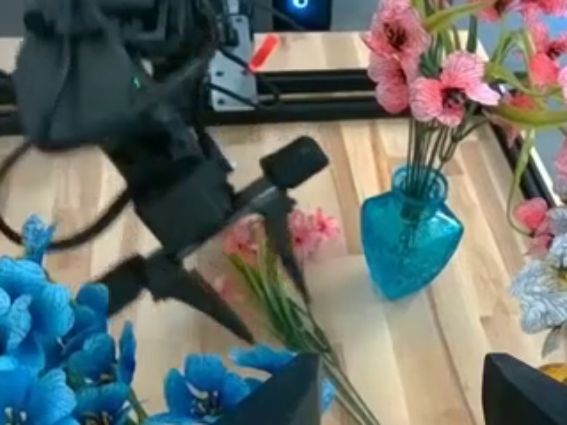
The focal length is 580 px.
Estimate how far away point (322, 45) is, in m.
0.773
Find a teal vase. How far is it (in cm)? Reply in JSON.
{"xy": [409, 224], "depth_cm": 47.4}
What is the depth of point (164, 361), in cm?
48.6
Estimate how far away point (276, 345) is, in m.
0.503
